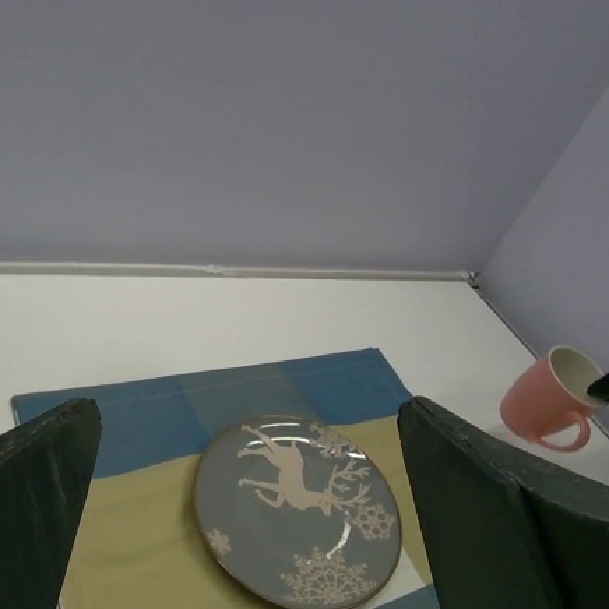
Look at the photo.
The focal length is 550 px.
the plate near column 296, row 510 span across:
209 millimeters
